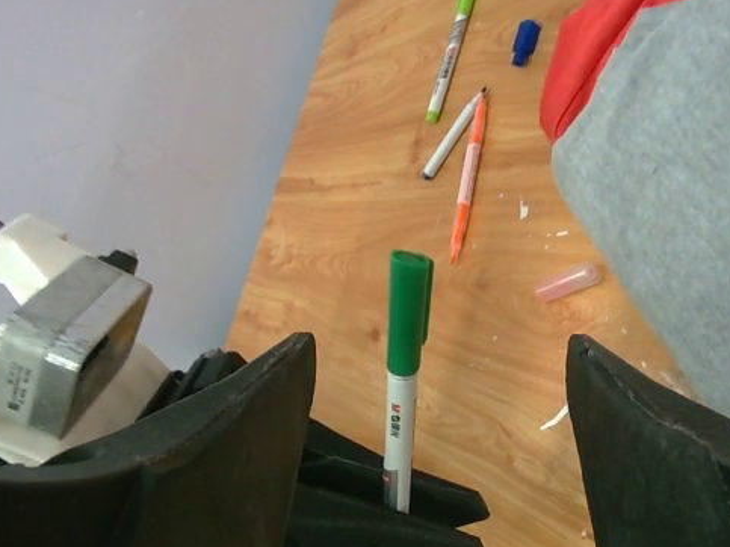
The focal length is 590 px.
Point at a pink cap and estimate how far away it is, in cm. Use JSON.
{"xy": [581, 277], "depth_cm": 32.8}
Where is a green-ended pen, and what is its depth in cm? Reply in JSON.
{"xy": [413, 269], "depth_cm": 16.8}
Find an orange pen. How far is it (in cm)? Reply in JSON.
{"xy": [473, 151], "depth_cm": 44.2}
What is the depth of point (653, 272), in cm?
26.4
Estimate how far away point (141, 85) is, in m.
0.73
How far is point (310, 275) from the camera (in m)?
0.62
